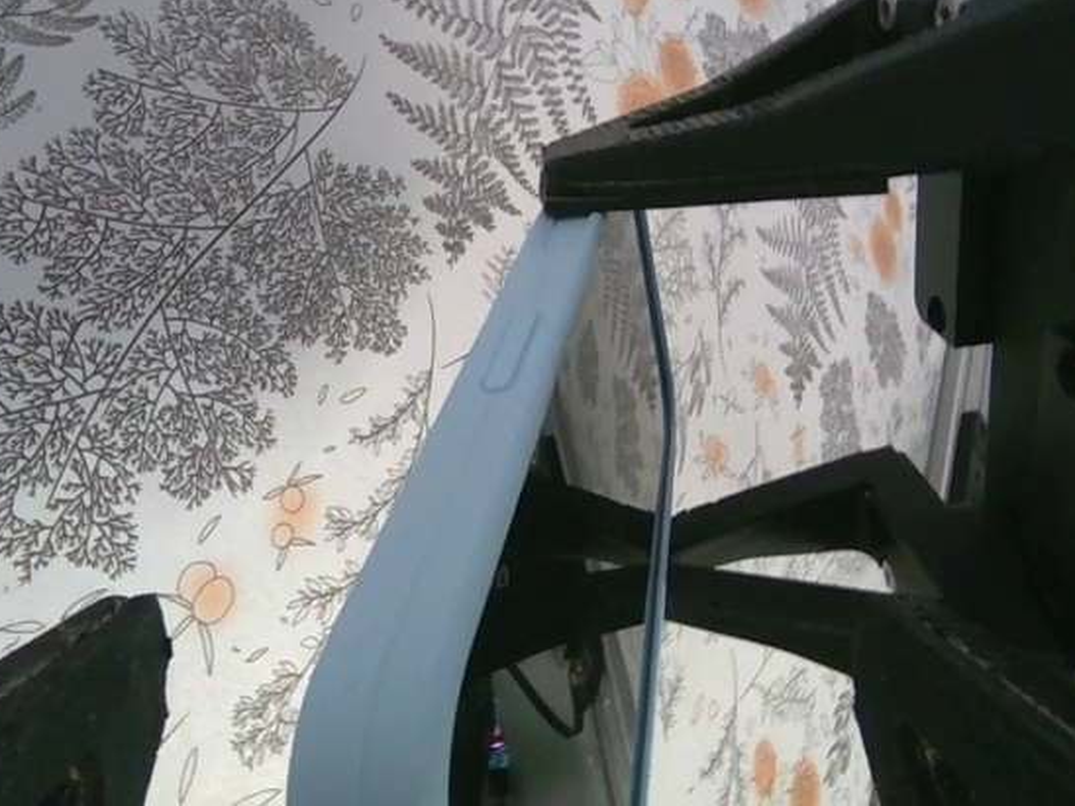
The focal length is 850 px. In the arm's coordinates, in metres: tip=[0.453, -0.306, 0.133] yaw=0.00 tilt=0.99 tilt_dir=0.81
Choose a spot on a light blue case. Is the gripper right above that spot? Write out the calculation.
Light blue case: at (375, 716)
Where the gripper would land: (102, 585)
Gap right in the picture ≈ -0.028 m (measured in the arm's xy plane; from this camera angle, the point appears right of the landing spot)
Gap up in the picture ≈ -0.002 m
Picture right, in the arm's axes = (cos(yaw), sin(yaw)) = (cos(0.00), sin(0.00)) = (1.000, 0.000)
Picture up, in the arm's axes = (-sin(yaw), cos(yaw)) = (0.000, 1.000)
Move = gap right · picture right + gap up · picture up = -0.028 · (1.000, 0.000) + (-0.002) · (0.000, 1.000) = (-0.028, -0.002) m
Target = tip + move = (0.453, -0.306) + (-0.028, -0.002) = (0.425, -0.308) m
Length of the move = √((-0.028)² + (-0.002)²) = 0.028 m
Lined up (within 0.02 m)? 0.028 ≥ 0.02, so no
